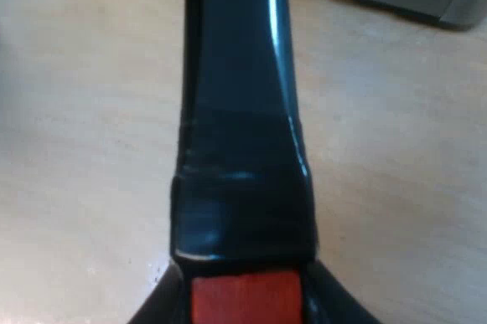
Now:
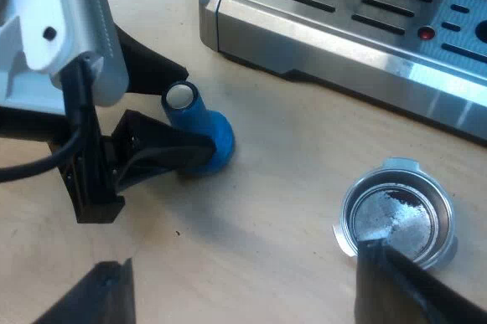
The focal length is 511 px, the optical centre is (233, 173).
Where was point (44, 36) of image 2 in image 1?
out of view
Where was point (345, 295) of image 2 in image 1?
[161, 189]
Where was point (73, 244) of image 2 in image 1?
out of view
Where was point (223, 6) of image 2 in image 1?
out of view
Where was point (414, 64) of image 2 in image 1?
out of view
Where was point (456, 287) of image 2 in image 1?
hidden
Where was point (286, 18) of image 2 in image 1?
out of view
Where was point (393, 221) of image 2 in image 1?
hidden
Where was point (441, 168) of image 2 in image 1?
hidden
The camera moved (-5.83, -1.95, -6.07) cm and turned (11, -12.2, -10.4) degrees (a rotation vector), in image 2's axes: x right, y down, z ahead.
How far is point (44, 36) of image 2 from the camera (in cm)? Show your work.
Same point in image 1: out of view, so can't triangulate
Depth ~ 22.7 cm
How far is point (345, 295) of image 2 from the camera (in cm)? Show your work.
Same point in image 1: (161, 189)
Lens distortion: small
Corrected for the turn = (161, 189) rotated by (-11, 12.2, 10.4) degrees = (259, 285)
Disparity in x = 259 - 345 = -86 px
Pixels from centre = 259 - 233 = 26 px
Depth = (focal length * move right - pixels from centre * move ahead) / disparity = (511 * (-5.83) - 26 * (-6.07)) / (-86) = (-2979.13 - (-157.82)) / (-86) = -2821.31 / (-86) = 32.8 cm
